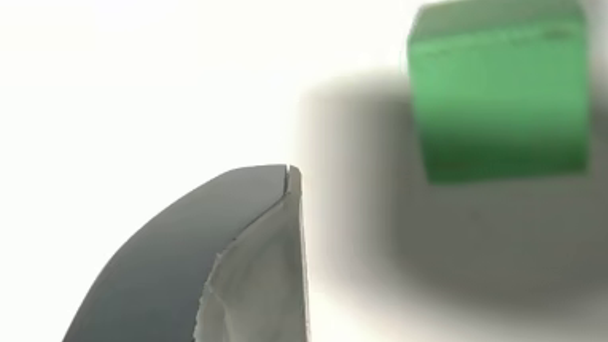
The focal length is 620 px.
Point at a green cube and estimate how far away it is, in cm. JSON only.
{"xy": [498, 69], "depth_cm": 14.6}
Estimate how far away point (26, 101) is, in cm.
23.3
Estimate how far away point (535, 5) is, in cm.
15.3
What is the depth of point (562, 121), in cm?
14.9
